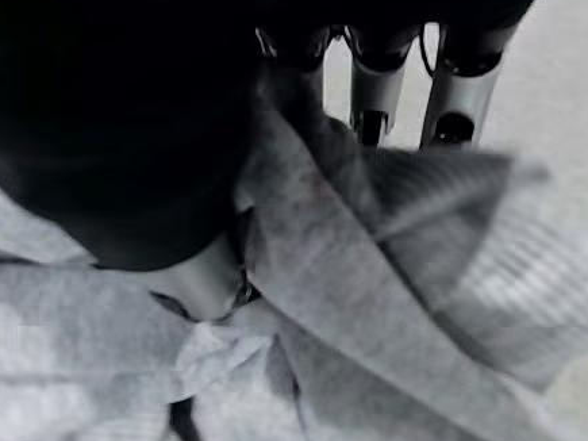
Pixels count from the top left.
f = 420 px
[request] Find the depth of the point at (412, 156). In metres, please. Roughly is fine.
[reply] The camera is 0.11 m from the point at (412, 156).
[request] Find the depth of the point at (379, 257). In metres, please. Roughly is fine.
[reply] The camera is 0.10 m from the point at (379, 257).
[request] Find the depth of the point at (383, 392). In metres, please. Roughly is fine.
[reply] The camera is 0.12 m from the point at (383, 392).
